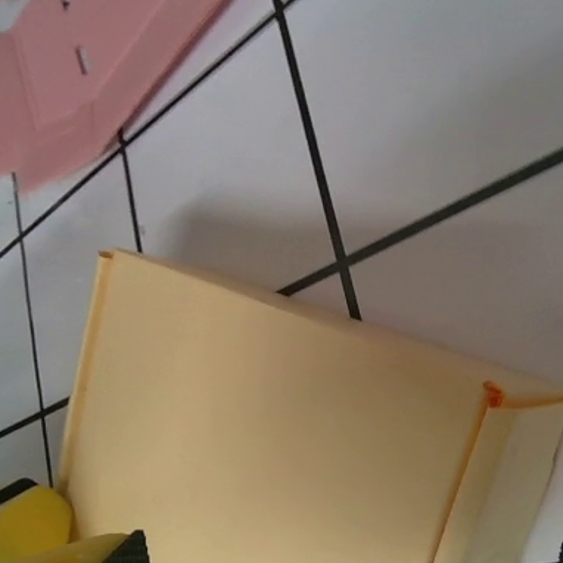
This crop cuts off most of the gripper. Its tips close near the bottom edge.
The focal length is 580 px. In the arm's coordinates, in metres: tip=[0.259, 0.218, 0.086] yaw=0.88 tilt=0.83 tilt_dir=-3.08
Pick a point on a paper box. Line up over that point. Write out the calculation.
Paper box: at (332, 479)
Where the gripper would land: (444, 528)
Offset right in the image ≈ -0.028 m
Offset up in the image ≈ 0.008 m
Image right, in the arm's axes = (cos(yaw), sin(yaw)) = (cos(0.88), sin(0.88)) = (0.637, 0.771)
Image up, in the arm's axes = (-sin(yaw), cos(yaw)) = (-0.771, 0.637)
Move = offset right × image right + offset up × image up = -0.028 × (0.637, 0.771) + 0.008 × (-0.771, 0.637) = (-0.024, -0.016) m
New position = tip + move = (0.259, 0.218) + (-0.024, -0.016) = (0.235, 0.202) m
Length of the move = √((-0.024)² + (-0.016)²) = 0.029 m
Lined up before the move (within 0.02 m)? 0.029 ≥ 0.02, so no
